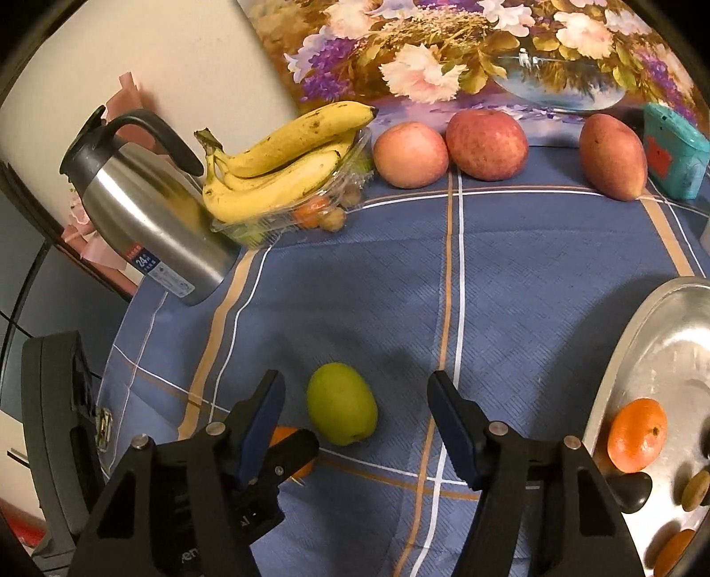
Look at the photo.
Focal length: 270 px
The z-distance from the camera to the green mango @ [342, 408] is 135 mm.
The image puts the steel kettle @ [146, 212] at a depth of 216 mm.
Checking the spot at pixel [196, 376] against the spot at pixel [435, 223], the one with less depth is the spot at pixel [435, 223].
